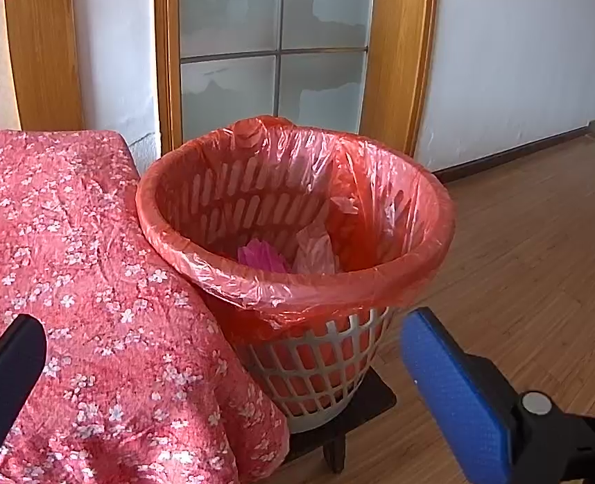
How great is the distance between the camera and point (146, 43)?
3.015ft

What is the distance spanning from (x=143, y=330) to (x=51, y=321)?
63 mm

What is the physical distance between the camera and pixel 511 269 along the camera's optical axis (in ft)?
4.92

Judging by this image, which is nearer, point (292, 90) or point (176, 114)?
point (176, 114)

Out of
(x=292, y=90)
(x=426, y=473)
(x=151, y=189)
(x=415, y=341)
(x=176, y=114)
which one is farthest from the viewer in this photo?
(x=292, y=90)

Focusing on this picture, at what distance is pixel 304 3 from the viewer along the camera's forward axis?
1.41 m

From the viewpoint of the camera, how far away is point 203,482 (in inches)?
9.79

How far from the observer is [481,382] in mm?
84

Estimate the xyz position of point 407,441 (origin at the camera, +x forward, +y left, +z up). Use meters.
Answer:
(0.928, -0.277, -0.479)

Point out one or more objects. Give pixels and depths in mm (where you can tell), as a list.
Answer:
- low dark stool [365,408]: 516 mm
- trash basket [295,242]
- red bag [365,186]: 481 mm

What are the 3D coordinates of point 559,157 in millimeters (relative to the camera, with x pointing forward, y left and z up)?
(2507, -1833, 501)

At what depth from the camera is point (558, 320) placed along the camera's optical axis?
1.29 meters

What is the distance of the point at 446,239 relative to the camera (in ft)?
1.07

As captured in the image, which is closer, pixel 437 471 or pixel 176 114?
pixel 437 471

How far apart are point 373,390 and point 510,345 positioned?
0.88m

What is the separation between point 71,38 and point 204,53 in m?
0.60

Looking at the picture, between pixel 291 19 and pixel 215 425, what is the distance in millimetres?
1494

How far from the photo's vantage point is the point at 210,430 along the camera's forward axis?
238mm
